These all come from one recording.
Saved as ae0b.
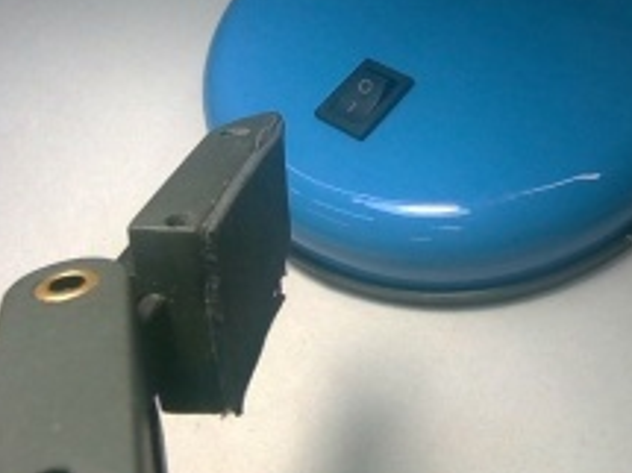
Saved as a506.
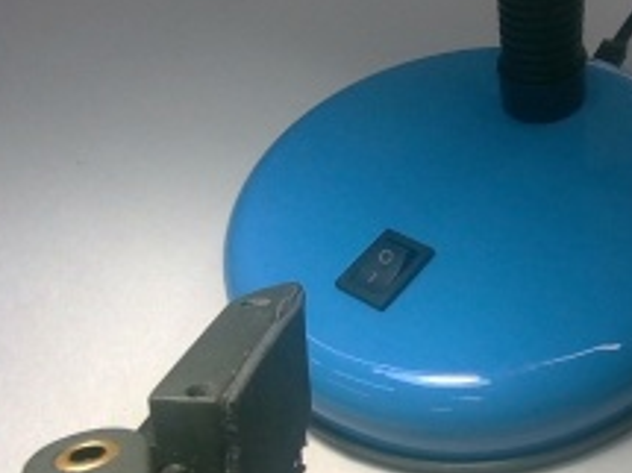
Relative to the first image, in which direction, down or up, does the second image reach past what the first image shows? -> up
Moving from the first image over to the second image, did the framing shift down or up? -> up
